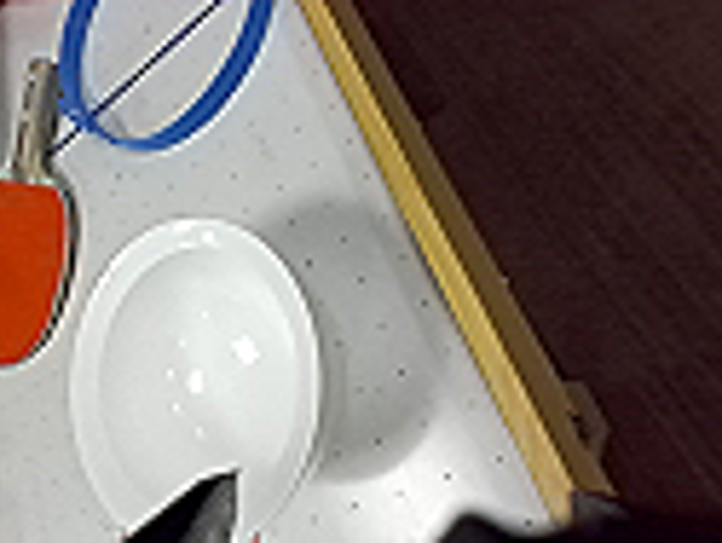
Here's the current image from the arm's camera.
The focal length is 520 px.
<question>depth check: the point at (262, 372) beyond the point at (696, 274)? True or false?</question>
<answer>false</answer>
<question>What's the distance to the point at (586, 153) from the camera position (cm)?</question>
<answer>93.9</answer>
<question>Estimate the camera's range to the point at (459, 77). Answer in cm.</question>
<answer>105.7</answer>
